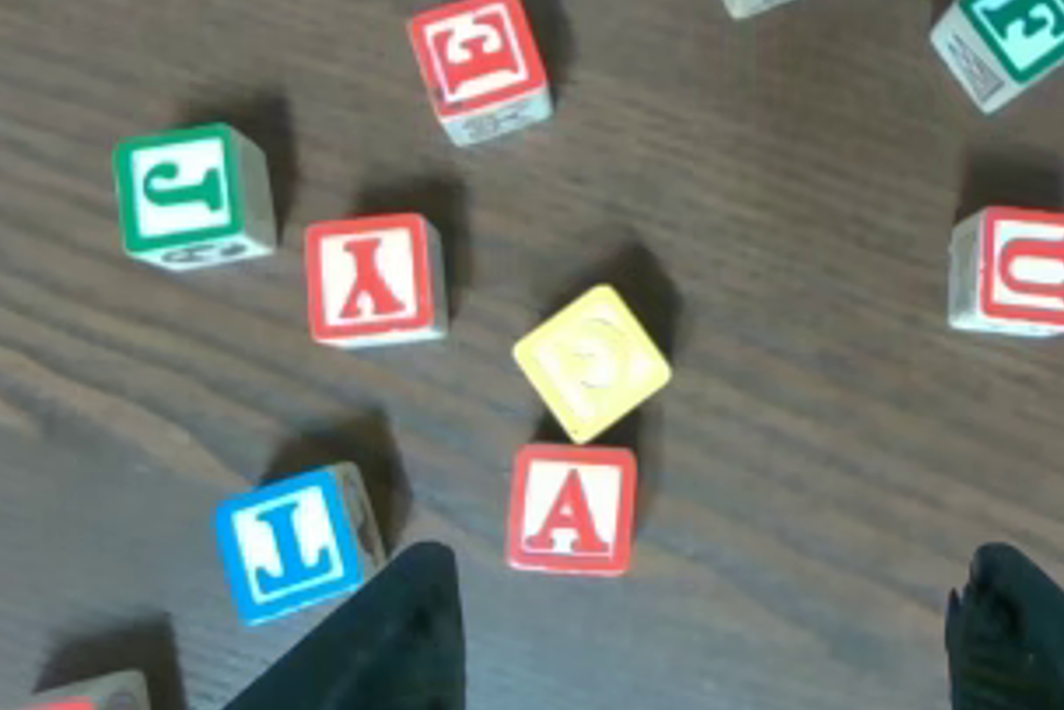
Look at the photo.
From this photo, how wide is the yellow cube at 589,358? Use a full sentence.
The width across the yellow cube at 589,358 works out to 2.9 cm.
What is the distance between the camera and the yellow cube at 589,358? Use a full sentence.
In this image, the depth of the yellow cube at 589,358 is roughly 28.7 cm.
